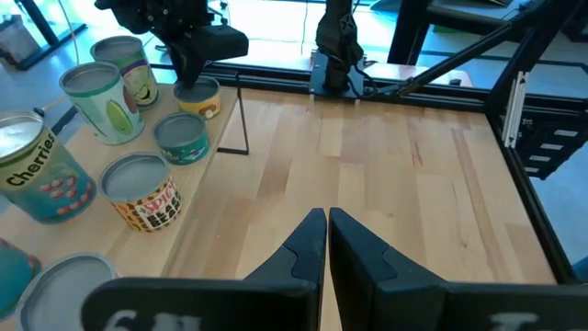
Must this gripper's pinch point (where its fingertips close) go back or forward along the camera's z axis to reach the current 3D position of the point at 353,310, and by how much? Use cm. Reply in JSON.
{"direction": "back", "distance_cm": 3.6}

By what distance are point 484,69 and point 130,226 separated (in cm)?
257.8

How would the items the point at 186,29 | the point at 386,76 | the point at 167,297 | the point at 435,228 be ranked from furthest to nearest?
the point at 386,76 > the point at 435,228 > the point at 186,29 > the point at 167,297

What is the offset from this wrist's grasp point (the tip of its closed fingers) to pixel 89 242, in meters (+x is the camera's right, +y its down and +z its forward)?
(-0.224, 0.057, 0.194)

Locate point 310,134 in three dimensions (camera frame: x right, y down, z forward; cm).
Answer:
(3.0, -7.1, 63.0)

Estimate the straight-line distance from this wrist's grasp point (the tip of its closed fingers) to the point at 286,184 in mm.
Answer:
435

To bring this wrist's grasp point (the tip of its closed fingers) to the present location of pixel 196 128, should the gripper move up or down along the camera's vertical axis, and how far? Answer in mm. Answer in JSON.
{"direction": "up", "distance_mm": 70}

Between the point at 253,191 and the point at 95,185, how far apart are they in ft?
0.801

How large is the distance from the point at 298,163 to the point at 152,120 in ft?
0.866

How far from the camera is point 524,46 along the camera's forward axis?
563mm

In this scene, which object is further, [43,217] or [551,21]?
[551,21]

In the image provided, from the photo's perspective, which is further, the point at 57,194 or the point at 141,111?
the point at 141,111

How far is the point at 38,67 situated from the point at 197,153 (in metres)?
2.887

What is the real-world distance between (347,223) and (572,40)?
12.524 feet

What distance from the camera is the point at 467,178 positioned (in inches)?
22.06

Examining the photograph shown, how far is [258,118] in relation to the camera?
26.08 inches

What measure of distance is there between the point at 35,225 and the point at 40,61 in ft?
9.647

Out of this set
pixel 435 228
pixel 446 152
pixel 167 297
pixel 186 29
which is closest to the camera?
pixel 167 297

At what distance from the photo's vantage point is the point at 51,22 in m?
2.609

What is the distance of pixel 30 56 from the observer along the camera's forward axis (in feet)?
7.894

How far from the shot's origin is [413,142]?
62.1 cm

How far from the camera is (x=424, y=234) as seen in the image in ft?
1.577

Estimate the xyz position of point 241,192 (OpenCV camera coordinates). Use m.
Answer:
(-0.099, 0.043, 0.529)

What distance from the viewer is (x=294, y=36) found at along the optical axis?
8.587ft

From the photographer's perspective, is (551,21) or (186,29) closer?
(186,29)

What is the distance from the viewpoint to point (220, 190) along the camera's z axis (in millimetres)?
531

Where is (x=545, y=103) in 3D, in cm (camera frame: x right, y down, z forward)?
(58.3, -15.3, 69.0)
